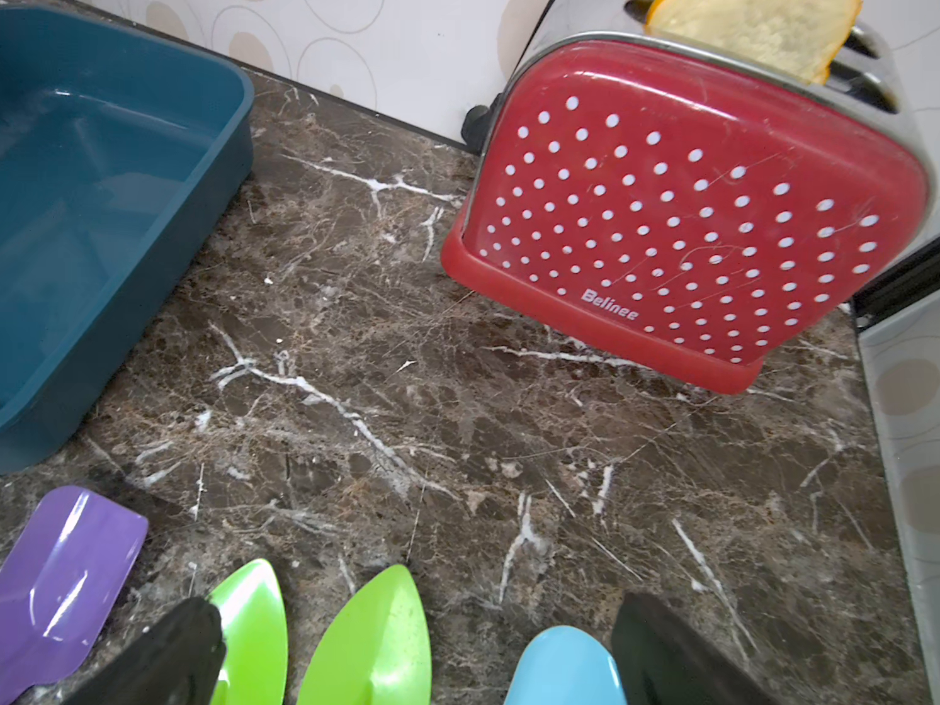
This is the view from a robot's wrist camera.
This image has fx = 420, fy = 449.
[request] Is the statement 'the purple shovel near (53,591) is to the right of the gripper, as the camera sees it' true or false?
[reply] false
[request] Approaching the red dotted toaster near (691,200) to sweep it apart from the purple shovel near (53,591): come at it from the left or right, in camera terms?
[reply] left
